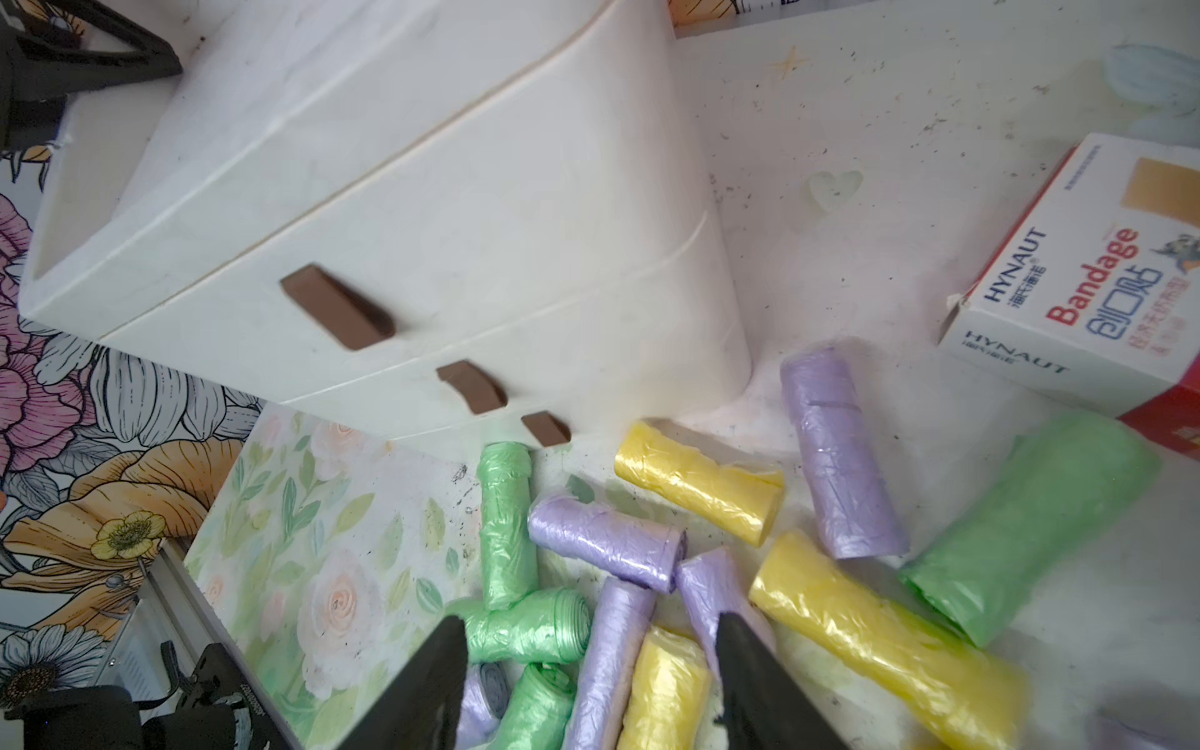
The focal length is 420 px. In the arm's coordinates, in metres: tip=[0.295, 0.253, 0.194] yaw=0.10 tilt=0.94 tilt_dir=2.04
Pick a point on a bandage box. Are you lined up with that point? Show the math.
Bandage box: pixel (1077, 294)
Going straight down, the gripper lands at: (721, 600)
Offset right in the picture ≈ 0.172 m
Offset up in the picture ≈ 0.122 m
Picture right, in the arm's axes = (cos(yaw), sin(yaw)) = (cos(0.10), sin(0.10)) = (0.995, 0.100)
Picture up, in the arm's axes = (-sin(yaw), cos(yaw)) = (-0.100, 0.995)
Move = offset right × picture right + offset up × picture up = 0.172 × (0.995, 0.100) + 0.122 × (-0.100, 0.995) = (0.159, 0.139) m
Goal = tip + move = (0.295, 0.253) + (0.159, 0.139) = (0.454, 0.392) m
Length of the move = √(0.159² + 0.139²) = 0.211 m
Lined up (within 0.02 m)? 0.211 ≥ 0.02, so no
